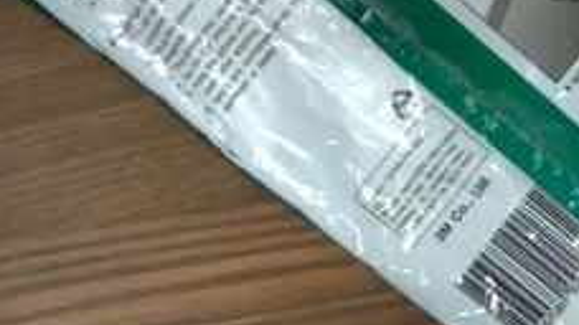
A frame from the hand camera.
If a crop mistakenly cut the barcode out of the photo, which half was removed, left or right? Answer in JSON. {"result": "right"}
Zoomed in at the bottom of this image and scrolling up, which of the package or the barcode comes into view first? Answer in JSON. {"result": "the barcode"}
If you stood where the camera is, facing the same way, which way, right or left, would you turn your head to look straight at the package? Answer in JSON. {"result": "right"}
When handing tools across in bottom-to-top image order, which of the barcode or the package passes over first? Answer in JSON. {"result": "the barcode"}
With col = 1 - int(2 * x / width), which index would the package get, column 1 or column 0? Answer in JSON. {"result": "column 0"}
